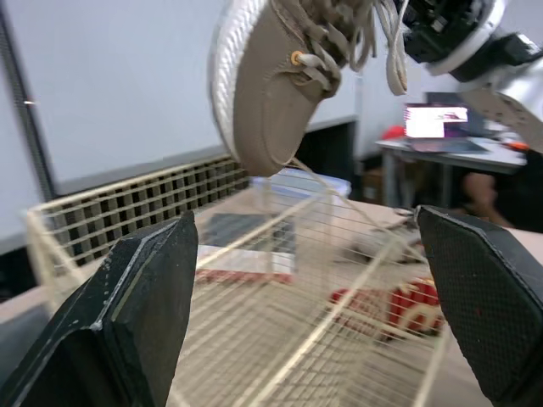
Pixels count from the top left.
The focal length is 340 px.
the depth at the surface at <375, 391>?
It's roughly 318 millimeters from the lens.
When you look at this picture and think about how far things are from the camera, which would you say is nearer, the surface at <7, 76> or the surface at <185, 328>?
That would be the surface at <185, 328>.
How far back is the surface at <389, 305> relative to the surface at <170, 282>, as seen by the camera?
Close to 310 millimeters.
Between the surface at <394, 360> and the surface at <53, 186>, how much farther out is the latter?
About 325 millimeters further away.
